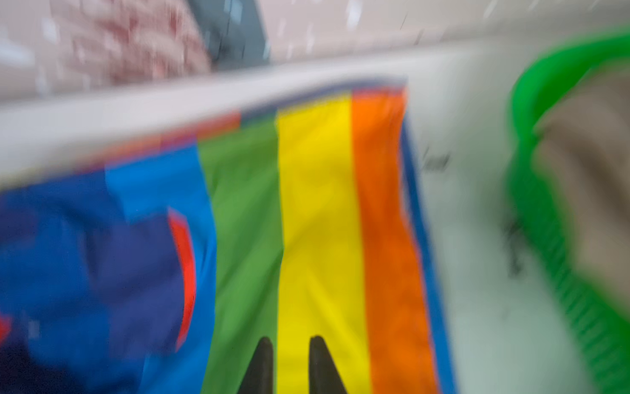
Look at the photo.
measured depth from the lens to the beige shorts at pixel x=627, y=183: 13 cm.
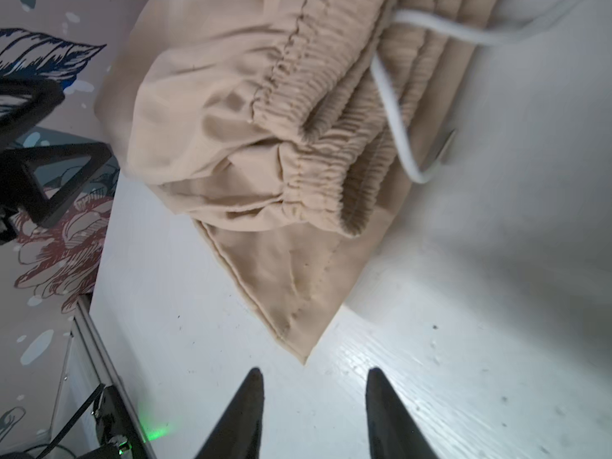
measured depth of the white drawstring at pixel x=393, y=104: 12 cm.
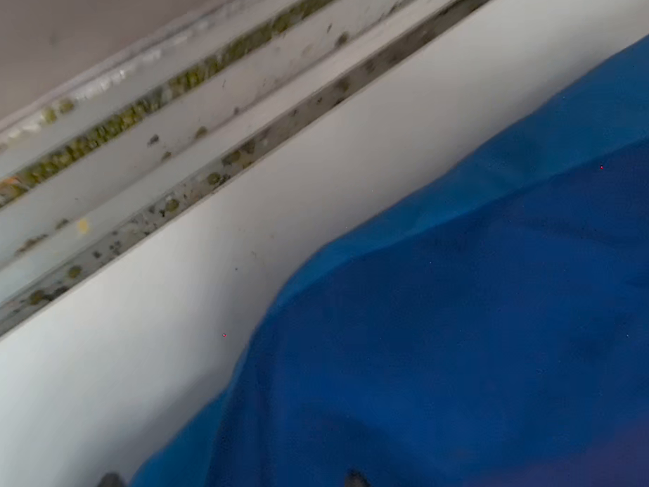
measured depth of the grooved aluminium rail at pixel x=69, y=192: 18 cm.
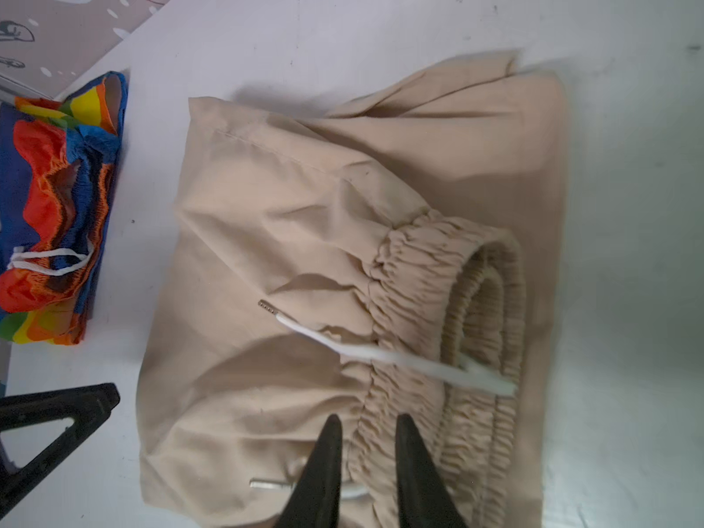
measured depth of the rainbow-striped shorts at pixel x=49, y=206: 39 cm.
